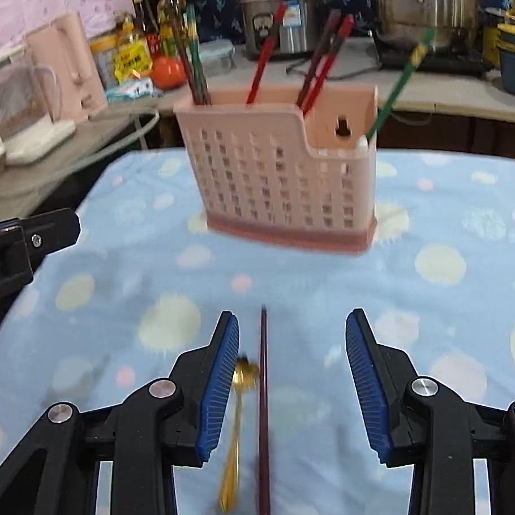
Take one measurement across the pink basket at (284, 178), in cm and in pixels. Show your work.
Real span ≈ 15.9 cm
Opposite edges: (275, 86), (275, 243)
Apparent span = 243 − 86 = 157 px
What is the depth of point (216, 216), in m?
0.39
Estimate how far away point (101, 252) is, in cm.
38.8
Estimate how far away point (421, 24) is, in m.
0.65
